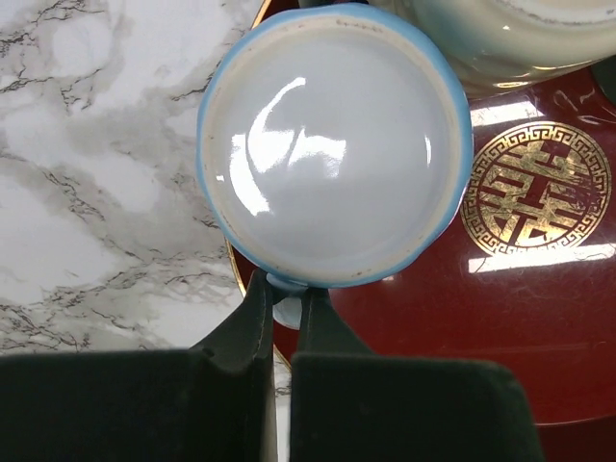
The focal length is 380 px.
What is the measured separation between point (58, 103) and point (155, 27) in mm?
70

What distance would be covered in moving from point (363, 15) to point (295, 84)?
24 mm

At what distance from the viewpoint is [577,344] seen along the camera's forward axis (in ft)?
0.666

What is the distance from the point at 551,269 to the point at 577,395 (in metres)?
0.079

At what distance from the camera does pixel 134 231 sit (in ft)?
0.719

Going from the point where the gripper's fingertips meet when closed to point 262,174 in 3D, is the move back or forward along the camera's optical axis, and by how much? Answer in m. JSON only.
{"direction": "back", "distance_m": 0.040}

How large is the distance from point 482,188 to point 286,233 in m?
0.120

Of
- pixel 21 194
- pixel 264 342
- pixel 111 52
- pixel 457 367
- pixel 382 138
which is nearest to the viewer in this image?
pixel 457 367

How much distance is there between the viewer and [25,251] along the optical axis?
231 millimetres

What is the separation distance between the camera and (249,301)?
0.107 metres

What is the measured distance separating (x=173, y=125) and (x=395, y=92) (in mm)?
139

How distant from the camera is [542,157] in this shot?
0.179 m

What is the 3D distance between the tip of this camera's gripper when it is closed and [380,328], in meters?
0.087

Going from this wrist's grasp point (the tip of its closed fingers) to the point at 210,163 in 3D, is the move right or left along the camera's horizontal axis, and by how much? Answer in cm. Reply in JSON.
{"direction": "left", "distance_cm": 2.3}

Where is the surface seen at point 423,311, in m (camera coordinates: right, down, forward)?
(0.062, 0.042, 0.208)

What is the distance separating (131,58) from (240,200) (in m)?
0.134

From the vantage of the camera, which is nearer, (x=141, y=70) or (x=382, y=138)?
(x=382, y=138)

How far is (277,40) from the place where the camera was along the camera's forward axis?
0.324 ft

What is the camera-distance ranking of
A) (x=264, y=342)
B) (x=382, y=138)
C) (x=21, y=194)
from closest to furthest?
(x=264, y=342) → (x=382, y=138) → (x=21, y=194)

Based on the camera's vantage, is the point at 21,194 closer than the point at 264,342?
No

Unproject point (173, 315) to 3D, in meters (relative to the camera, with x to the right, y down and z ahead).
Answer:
(-0.085, 0.049, 0.232)

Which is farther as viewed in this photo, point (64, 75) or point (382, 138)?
point (64, 75)

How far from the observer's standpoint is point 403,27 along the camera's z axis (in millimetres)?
96

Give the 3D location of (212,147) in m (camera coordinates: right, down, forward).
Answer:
(-0.028, -0.025, 0.108)

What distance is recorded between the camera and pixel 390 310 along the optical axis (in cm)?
21.1

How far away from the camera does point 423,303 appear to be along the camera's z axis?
0.207m

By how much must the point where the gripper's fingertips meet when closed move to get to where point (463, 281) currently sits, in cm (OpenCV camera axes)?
(8.8, 0.6, 5.2)
